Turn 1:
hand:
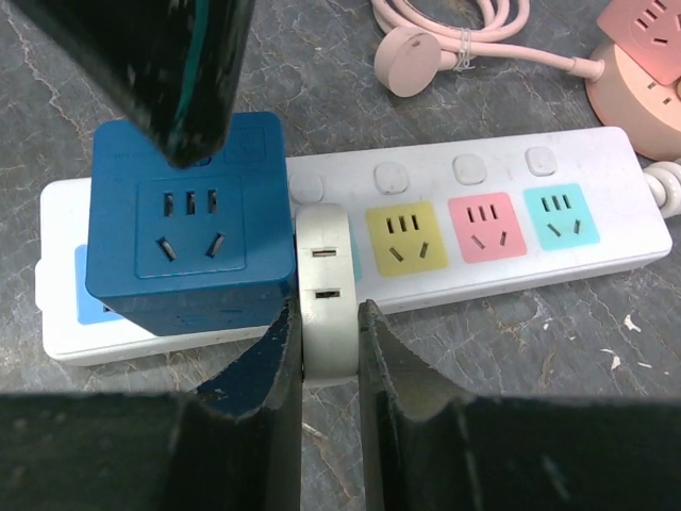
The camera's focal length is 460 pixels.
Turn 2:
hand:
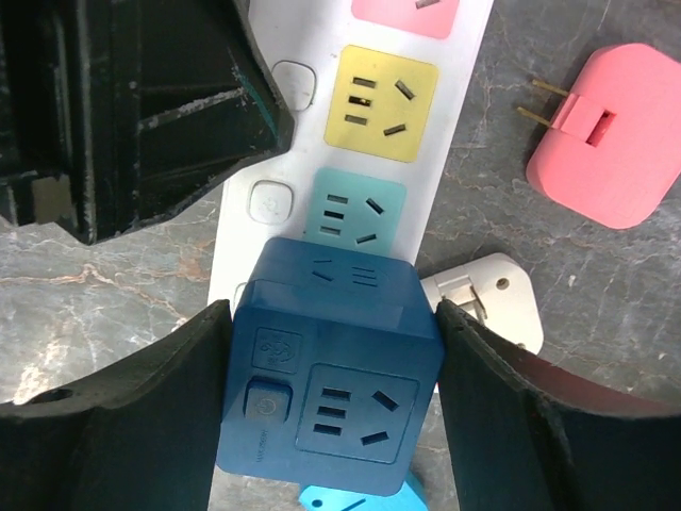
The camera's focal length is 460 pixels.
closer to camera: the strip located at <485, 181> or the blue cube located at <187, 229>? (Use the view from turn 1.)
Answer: blue cube
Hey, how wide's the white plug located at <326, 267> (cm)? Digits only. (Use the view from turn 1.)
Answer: 1.6
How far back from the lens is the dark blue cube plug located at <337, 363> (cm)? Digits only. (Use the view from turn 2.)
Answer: 12.5
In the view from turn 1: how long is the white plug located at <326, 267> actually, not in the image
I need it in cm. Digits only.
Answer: 5.4
